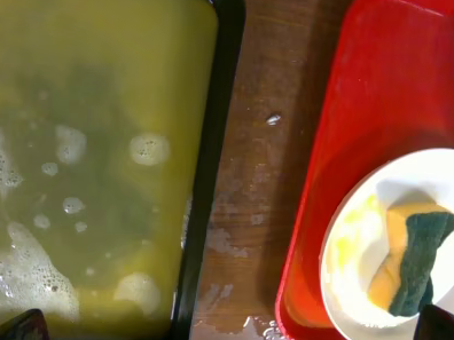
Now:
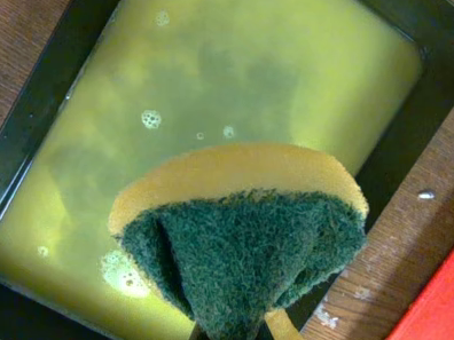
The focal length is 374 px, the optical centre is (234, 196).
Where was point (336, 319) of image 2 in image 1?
[245, 249]
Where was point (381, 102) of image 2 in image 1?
[196, 58]
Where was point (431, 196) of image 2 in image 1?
[278, 117]
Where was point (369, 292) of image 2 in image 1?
[263, 216]
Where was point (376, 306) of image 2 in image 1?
[274, 225]
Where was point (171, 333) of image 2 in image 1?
[114, 317]
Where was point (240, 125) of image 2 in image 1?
[83, 129]
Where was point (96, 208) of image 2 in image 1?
out of view
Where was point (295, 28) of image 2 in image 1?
[89, 25]
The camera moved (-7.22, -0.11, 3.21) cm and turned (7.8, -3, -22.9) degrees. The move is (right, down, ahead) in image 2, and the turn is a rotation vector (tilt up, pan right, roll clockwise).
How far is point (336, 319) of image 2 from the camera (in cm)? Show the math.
Same point in image 1: (245, 249)
Lens distortion: small
Corrected for the turn = (245, 249) rotated by (-7.8, 3, 22.9) degrees = (232, 305)
Shift in x = 232 - 336 = -104 px
Pixels from centre = 232 - 234 = -2 px
Depth = (focal length * move right - pixels from centre * move ahead) / shift = (374 * (-7.22) - (-2) * 3.21) / (-104) = (-2700.28 - (-6.42)) / (-104) = -2693.86 / (-104) = 25.9 cm
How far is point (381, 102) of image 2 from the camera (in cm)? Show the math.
Same point in image 1: (196, 58)
Lens distortion: small
Corrected for the turn = (196, 58) rotated by (-7.8, 3, 22.9) degrees = (261, 112)
Shift in x = 261 - 381 = -120 px
Pixels from centre = 261 - 234 = 27 px
Depth = (focal length * move right - pixels from centre * move ahead) / shift = (374 * (-7.22) - 27 * 3.21) / (-120) = (-2700.28 - 86.67) / (-120) = -2786.95 / (-120) = 23.2 cm
